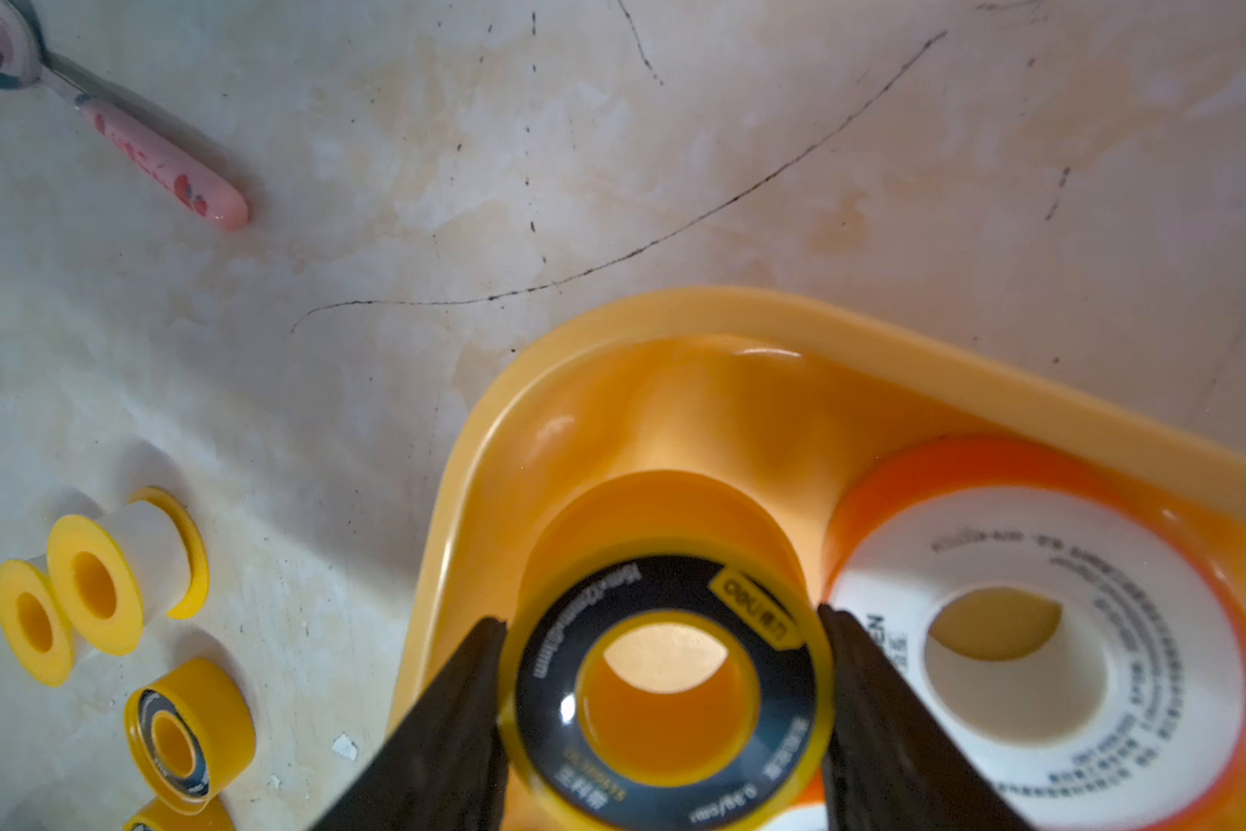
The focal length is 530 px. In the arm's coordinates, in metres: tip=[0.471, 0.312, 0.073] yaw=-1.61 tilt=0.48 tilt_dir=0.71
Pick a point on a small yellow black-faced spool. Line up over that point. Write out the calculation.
Small yellow black-faced spool: pixel (665, 548)
Where the gripper would land: (732, 523)
Offset right in the picture ≈ 0.005 m (measured parallel to the ground, though from here the point appears left of the landing spot)
Offset up in the picture ≈ 0.025 m (measured parallel to the ground, though from here the point appears below the landing spot)
Picture right, in the arm's axes = (cos(yaw), sin(yaw)) = (cos(-1.61), sin(-1.61)) = (-0.039, -0.999)
Picture up, in the arm's axes = (-sin(yaw), cos(yaw)) = (0.999, -0.039)
Move = offset right × picture right + offset up × picture up = 0.005 × (-0.039, -0.999) + 0.025 × (0.999, -0.039) = (0.025, -0.006) m
Goal = tip + move = (0.471, 0.312) + (0.025, -0.006) = (0.496, 0.306) m
Length of the move = √(0.025² + (-0.006)²) = 0.026 m
Already lined up (within 0.02 m)? 0.026 ≥ 0.02, so no
